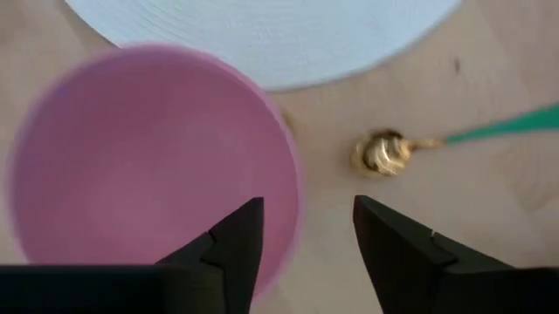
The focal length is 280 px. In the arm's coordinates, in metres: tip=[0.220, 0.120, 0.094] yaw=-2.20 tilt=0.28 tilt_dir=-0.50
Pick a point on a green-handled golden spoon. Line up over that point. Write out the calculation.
Green-handled golden spoon: at (383, 152)
Where the gripper would land: (300, 172)
Offset right in the image ≈ 0.060 m
Offset up in the image ≈ 0.015 m
Image right, in the arm's axes = (cos(yaw), sin(yaw)) = (cos(-2.20), sin(-2.20)) = (-0.589, -0.808)
Image up, in the arm's axes = (-sin(yaw), cos(yaw)) = (0.808, -0.589)
Move = offset right * image right + offset up * image up = 0.060 * (-0.589, -0.808) + 0.015 * (0.808, -0.589) = (-0.023, -0.057) m
New position = tip + move = (0.220, 0.120) + (-0.023, -0.057) = (0.197, 0.063) m
Distance to move = sqrt((-0.023)^2 + (-0.057)^2) = 0.061 m
Lined up before moving (within 0.02 m)? 0.061 >= 0.02, so no
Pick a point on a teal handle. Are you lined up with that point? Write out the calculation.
Teal handle: at (540, 120)
Where the gripper would land: (300, 172)
Offset right in the image ≈ 0.179 m
Offset up in the image ≈ 0.039 m
Image right, in the arm's axes = (cos(yaw), sin(yaw)) = (cos(-2.20), sin(-2.20)) = (-0.589, -0.808)
Image up, in the arm's axes = (-sin(yaw), cos(yaw)) = (0.808, -0.589)
Move = offset right * image right + offset up * image up = 0.179 * (-0.589, -0.808) + 0.039 * (0.808, -0.589) = (-0.074, -0.168) m
New position = tip + move = (0.220, 0.120) + (-0.074, -0.168) = (0.146, -0.048) m
Distance to move = sqrt((-0.074)^2 + (-0.168)^2) = 0.184 m
Lined up (within 0.02 m)? 0.184 >= 0.02, so no
